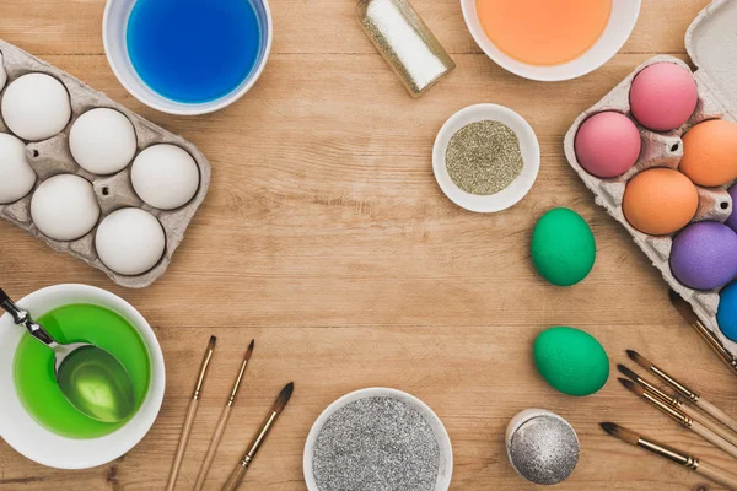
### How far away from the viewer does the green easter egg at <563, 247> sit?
694 millimeters.

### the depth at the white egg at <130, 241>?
674 millimeters.

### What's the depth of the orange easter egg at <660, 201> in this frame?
683 millimeters.

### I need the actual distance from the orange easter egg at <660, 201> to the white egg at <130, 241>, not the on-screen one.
363 millimeters.

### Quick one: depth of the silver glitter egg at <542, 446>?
680 millimeters.

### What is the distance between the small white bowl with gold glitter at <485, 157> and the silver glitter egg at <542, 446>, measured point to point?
209 millimeters.

